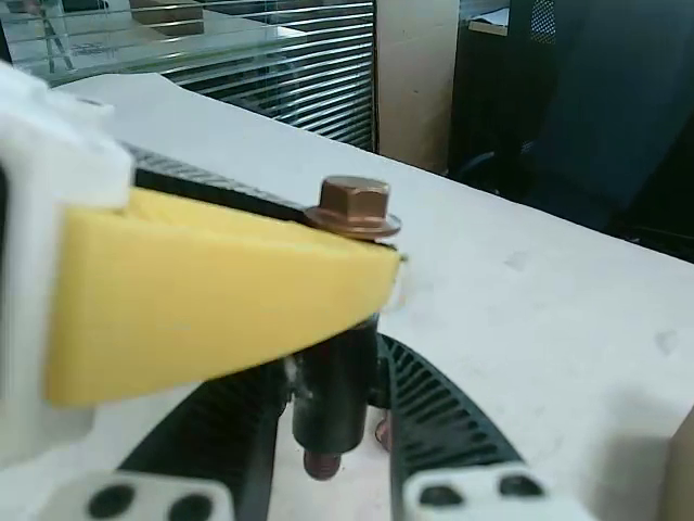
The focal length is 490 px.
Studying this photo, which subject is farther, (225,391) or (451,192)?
(451,192)

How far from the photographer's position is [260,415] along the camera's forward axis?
97mm

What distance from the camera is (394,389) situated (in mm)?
108

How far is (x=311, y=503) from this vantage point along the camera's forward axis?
205 mm

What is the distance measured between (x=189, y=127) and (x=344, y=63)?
1.840 feet

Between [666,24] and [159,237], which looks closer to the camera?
[159,237]

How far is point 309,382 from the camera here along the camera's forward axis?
116 mm

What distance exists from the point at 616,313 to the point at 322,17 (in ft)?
2.684

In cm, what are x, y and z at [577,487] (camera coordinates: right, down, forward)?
(9.7, 9.9, 21.6)

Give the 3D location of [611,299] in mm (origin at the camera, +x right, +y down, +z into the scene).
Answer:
(173, 26, 335)

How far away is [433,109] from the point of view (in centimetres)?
124.5

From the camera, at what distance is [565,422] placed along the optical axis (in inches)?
9.63

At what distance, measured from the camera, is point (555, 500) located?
75 mm

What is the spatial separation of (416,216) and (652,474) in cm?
23.5

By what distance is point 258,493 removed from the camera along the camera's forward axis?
87mm

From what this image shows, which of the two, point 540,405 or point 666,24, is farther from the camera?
point 666,24

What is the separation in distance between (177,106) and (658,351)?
54.6 cm
